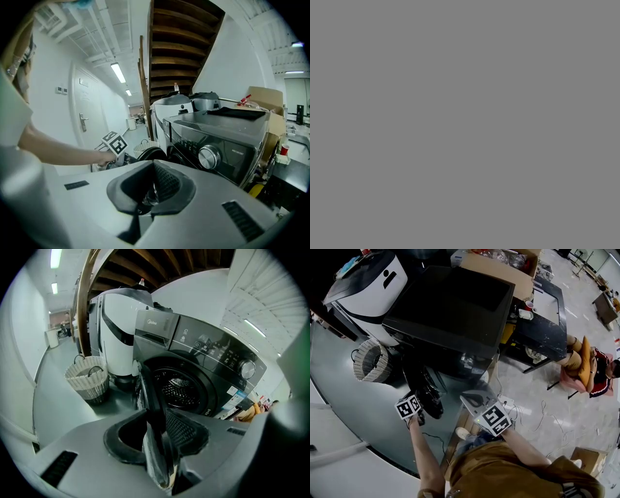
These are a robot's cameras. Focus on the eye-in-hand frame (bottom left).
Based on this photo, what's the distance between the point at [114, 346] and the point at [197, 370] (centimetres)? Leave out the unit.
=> 64.6
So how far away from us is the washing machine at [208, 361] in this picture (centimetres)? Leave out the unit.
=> 21.0
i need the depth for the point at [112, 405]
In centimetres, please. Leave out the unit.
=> 72.2
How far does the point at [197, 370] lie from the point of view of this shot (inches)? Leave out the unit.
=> 9.7
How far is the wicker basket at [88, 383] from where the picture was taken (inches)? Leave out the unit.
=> 18.3
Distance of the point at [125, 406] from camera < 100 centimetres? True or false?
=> True.
